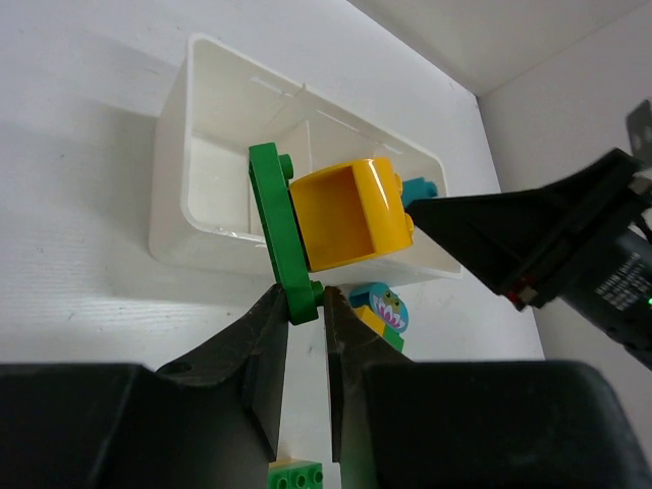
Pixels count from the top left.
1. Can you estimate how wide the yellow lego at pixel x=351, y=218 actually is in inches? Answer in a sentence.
Edge to edge, the yellow lego at pixel x=351, y=218 spans 1.4 inches.
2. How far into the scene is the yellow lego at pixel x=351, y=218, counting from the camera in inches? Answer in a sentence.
The camera is separated from the yellow lego at pixel x=351, y=218 by 5.1 inches.
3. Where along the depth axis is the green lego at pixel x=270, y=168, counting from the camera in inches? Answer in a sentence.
The green lego at pixel x=270, y=168 lies at roughly 5.4 inches from the camera.
